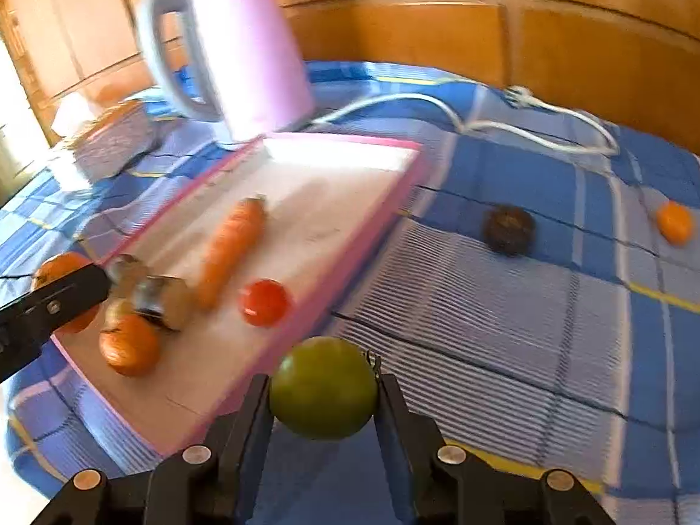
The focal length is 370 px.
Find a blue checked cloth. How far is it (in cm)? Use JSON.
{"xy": [634, 363], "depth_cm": 15.7}
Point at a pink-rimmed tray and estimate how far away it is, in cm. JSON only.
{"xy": [332, 191], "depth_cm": 31.9}
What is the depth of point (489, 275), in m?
0.228
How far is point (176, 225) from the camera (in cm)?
32.3
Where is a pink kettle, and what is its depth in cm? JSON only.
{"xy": [248, 68], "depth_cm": 36.5}
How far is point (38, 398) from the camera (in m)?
0.205
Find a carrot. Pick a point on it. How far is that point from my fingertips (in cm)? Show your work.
Where the fingertips would meet: at (324, 387), depth ≈ 12.9 cm
Carrot: at (241, 229), depth ≈ 26.5 cm
Forward = object depth − fingertip depth = 26.5 − 12.9 = 13.6 cm
Right of the fingertips ≈ -6.0 cm
Down from the fingertips ≈ -7.6 cm
Total distance = √(forward² + right² + down²) = √(13.6² + (-6.0)² + (-7.6)²) = 16.7 cm
